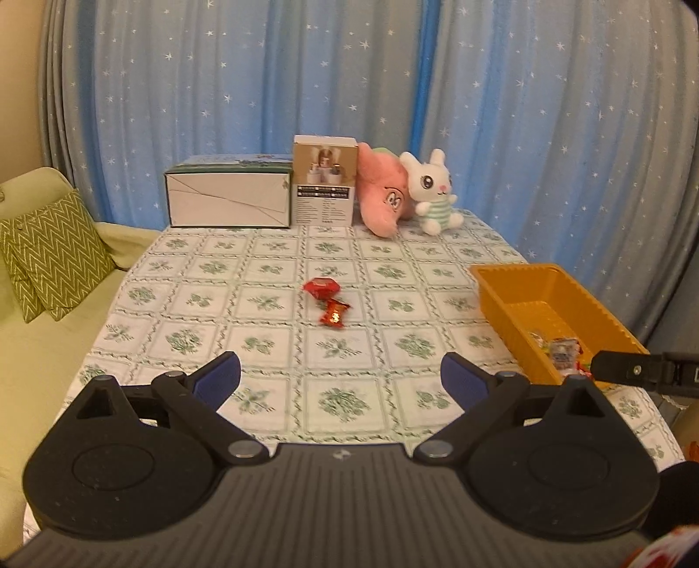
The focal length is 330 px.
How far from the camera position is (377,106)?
79.1 centimetres

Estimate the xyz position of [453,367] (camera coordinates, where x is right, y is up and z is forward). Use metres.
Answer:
(0.046, -0.037, 0.125)

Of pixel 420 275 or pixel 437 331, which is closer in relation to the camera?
pixel 437 331

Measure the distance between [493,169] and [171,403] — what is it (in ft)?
3.411

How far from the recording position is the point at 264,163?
0.685 meters

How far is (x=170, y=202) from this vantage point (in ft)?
2.060

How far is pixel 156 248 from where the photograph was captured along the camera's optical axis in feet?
1.881

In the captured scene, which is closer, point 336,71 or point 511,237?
point 336,71

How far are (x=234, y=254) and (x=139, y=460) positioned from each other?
561 millimetres

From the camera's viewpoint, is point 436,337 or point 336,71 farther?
point 336,71

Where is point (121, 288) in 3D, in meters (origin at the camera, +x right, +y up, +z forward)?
(-0.372, -0.020, 0.462)

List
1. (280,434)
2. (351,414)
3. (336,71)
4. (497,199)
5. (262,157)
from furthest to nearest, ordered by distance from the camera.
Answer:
(497,199) > (336,71) > (262,157) > (351,414) > (280,434)

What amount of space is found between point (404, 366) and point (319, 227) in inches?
16.04

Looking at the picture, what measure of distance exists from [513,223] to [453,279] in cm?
58.3

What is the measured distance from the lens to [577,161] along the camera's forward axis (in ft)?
2.554

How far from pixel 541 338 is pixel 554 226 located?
2.249 feet

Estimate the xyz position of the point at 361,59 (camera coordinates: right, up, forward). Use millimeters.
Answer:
(55, 608, 768)

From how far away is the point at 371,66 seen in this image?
0.763 m

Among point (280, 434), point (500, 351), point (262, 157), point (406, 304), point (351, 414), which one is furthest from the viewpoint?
point (262, 157)

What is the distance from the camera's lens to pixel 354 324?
452mm

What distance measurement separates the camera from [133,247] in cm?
105.3

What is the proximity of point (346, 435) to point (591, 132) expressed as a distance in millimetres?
1081

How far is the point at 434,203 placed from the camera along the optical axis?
69.2cm
